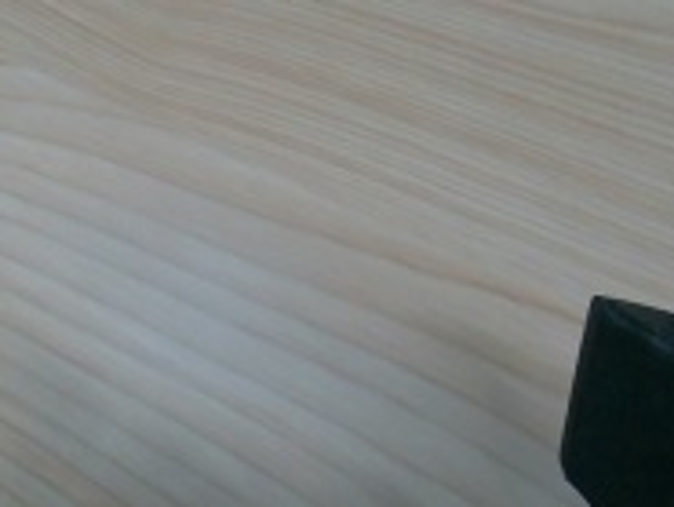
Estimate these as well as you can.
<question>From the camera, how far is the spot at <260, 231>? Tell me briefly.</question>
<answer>153 mm from the camera.</answer>
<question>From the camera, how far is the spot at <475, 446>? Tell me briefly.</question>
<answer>131 mm from the camera.</answer>
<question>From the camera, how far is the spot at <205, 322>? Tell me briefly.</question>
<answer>140 mm from the camera.</answer>
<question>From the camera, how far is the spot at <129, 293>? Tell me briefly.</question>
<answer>142 mm from the camera.</answer>
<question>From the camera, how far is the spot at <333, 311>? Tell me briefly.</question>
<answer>144 mm from the camera.</answer>
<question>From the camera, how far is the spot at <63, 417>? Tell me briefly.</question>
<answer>127 mm from the camera.</answer>
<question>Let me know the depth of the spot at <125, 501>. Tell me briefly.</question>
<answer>120 mm.</answer>
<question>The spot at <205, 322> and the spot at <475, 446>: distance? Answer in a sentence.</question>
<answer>I get 50 mm.</answer>
